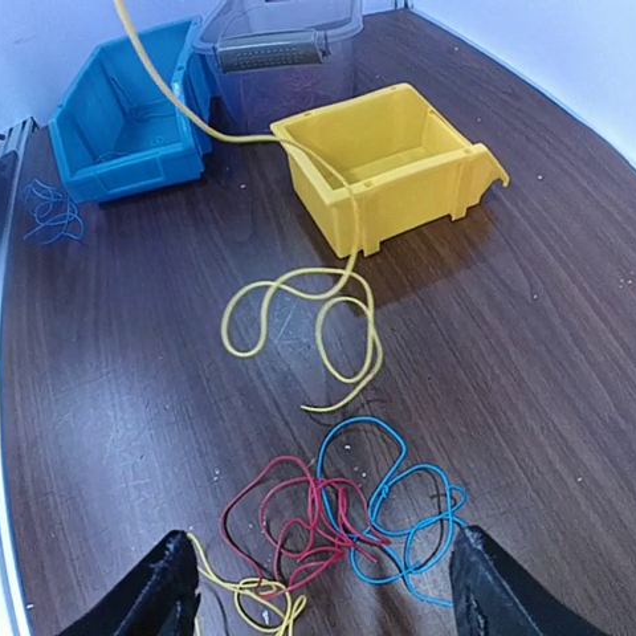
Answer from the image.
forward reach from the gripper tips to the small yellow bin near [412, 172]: 26.6 cm
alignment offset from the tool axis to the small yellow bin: Right by 6.7 cm and up by 5.7 cm
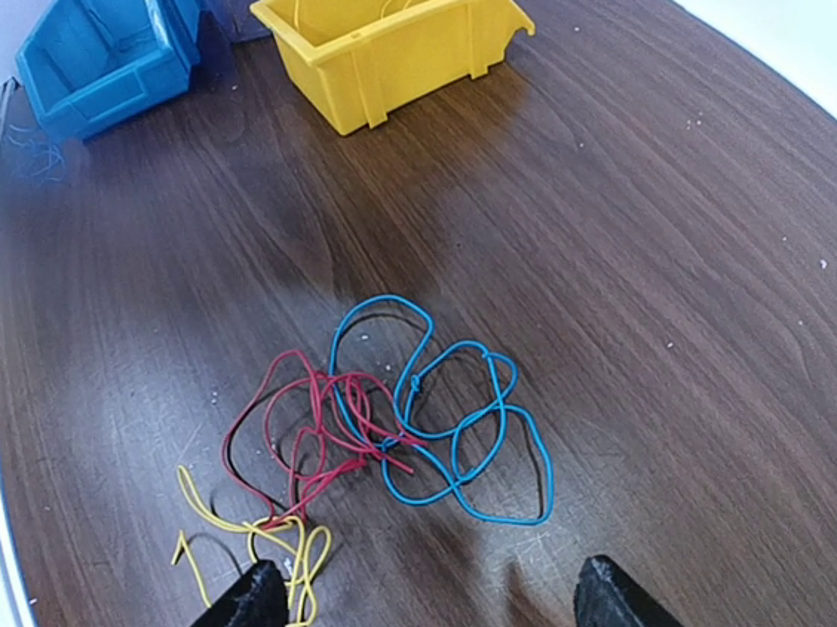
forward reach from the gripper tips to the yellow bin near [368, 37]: 25.6 cm
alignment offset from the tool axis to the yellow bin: Left by 3.6 cm and up by 13.5 cm
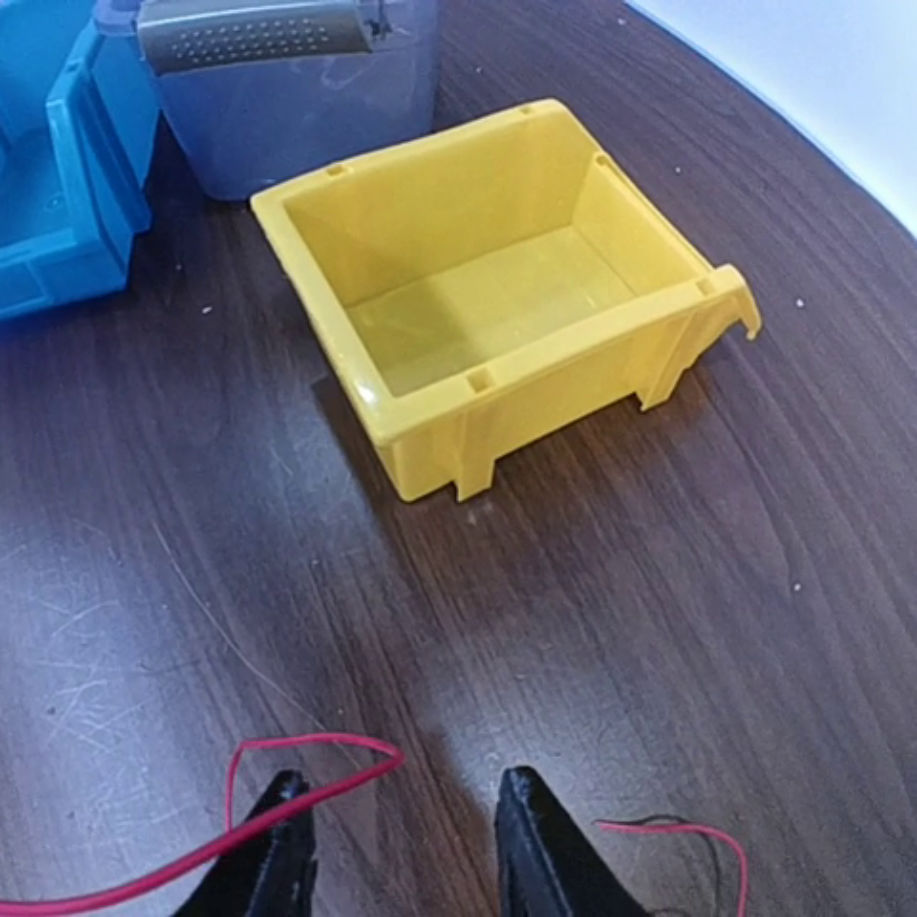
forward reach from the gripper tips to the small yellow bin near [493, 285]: 24.1 cm
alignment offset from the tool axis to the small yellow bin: Right by 4.4 cm and up by 4.1 cm
